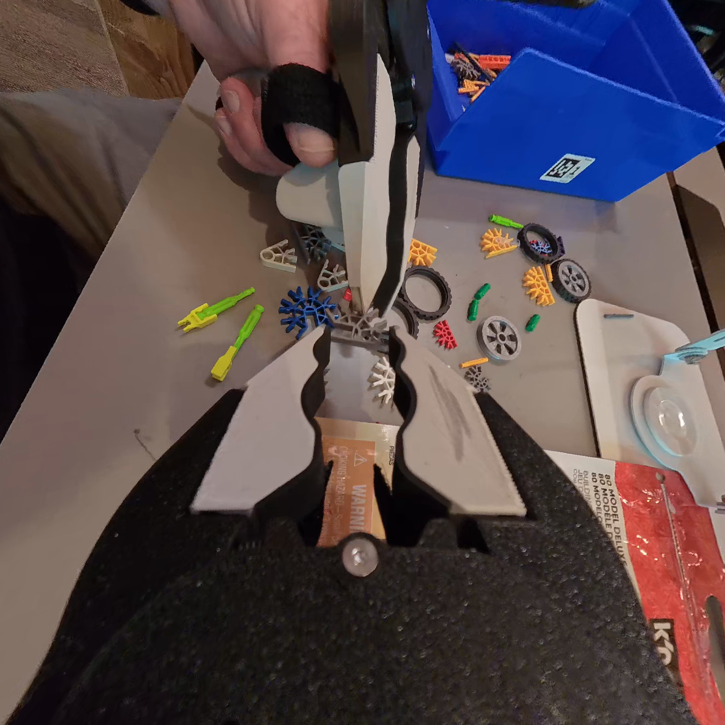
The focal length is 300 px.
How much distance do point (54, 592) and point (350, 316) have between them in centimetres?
17.3

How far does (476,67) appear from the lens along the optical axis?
0.340 m

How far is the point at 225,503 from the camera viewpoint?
0.063 m

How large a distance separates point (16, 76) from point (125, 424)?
1.487 metres

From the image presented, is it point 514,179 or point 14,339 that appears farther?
point 514,179

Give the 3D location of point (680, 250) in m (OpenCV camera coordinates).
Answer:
(0.411, -0.145, 0.393)

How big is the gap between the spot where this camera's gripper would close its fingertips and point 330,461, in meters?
0.073

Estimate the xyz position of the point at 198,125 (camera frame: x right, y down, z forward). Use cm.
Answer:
(-11.7, -16.9, 21.7)

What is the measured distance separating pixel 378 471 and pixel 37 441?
0.536ft

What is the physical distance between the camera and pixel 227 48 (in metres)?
0.149

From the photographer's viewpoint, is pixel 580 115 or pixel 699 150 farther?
pixel 699 150

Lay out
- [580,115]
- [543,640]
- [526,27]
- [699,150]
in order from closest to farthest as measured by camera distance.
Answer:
[543,640] → [580,115] → [699,150] → [526,27]

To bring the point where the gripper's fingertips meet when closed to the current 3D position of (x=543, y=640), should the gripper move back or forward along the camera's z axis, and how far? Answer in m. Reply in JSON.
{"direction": "back", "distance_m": 0.110}

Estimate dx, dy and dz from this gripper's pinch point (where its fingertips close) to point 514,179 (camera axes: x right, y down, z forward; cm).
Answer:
(15.2, -16.8, 15.1)

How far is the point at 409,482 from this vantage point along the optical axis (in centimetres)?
7.1

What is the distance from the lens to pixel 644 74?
0.339m

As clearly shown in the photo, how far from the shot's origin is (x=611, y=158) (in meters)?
0.295

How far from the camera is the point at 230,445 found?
7.6cm

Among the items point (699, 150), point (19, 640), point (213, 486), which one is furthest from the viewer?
point (699, 150)

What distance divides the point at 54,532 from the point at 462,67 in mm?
507

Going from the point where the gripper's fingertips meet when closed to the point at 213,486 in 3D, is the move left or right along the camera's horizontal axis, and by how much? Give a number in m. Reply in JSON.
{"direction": "left", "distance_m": 0.033}

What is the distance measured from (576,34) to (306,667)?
23.12 inches

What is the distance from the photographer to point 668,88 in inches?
12.69

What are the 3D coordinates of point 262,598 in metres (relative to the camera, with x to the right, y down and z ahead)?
(-0.015, 0.036, 0.046)

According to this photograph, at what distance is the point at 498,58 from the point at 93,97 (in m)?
0.431

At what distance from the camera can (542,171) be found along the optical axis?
0.979 ft

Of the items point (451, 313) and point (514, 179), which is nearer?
point (451, 313)
